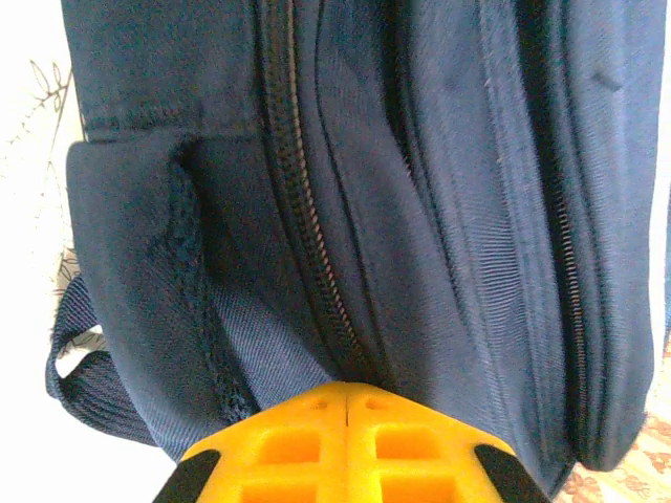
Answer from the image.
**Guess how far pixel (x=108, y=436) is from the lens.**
15.6 cm, roughly.

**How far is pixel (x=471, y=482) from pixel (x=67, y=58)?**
approx 13.9 cm

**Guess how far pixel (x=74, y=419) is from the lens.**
Somewhere near 14.6 cm.

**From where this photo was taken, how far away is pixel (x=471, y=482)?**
That's 5.6 cm.

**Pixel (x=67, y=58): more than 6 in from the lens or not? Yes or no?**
No

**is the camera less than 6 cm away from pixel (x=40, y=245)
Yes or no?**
No

